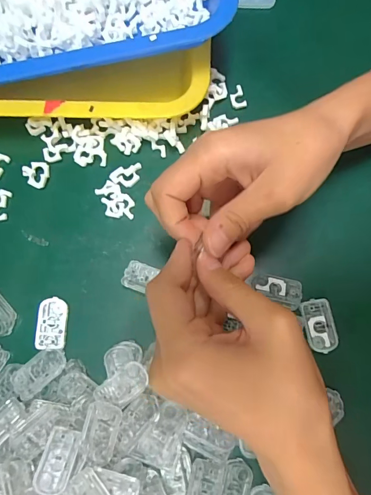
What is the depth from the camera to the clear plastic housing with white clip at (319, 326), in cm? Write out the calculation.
Edges: (312, 299), (326, 354)
True span parallel to the image plane ≈ 4.0 cm
Apparent span = sqrt((326 - 312)^2 + (354 - 299)^2) = 57 px
Focal length ≈ 350 px
Depth = focal length * true span / apparent span = 350 * 4.0 / 57 = 24.6 cm
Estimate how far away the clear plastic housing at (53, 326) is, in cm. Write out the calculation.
Edges: (54, 296), (49, 349)
True span parallel to the image plane ≈ 3.9 cm
Apparent span = sqrt((54 - 49)^2 + (349 - 296)^2) = 53 px
Depth = focal length * true span / apparent span = 350 * 3.9 / 53 = 25.8 cm
